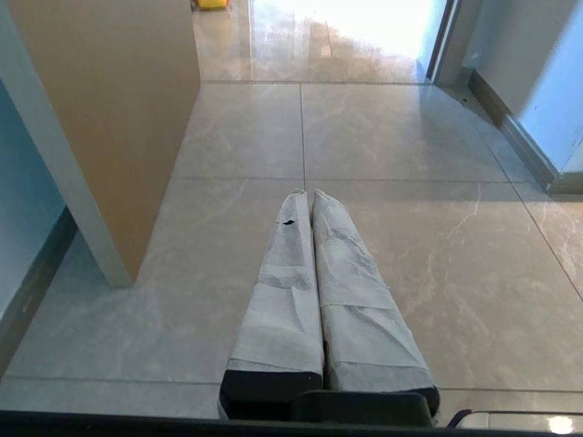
**Question:** Give me the depth of the point at (105, 78). I need it in millimetres.
**Answer:** 723 millimeters.

**Question:** farther from camera: the point at (356, 164) than the point at (521, 313)? True or false?
**Answer:** True.

**Question:** Which object, the point at (195, 100) or the point at (469, 288), has more distance to the camera?
**Answer:** The point at (195, 100).

**Question:** In the actual world, the point at (423, 118) is how far from the point at (195, 100)? I need it in millimetres.
**Answer:** 838 millimeters.

**Question:** Tell me the distance between the camera and the point at (423, 118). I need it in millimetres.
**Answer:** 1441 millimeters.

**Question:** Can you tell how far the point at (407, 203) is from the camera? I need it in millimetres.
**Answer:** 1114 millimeters.

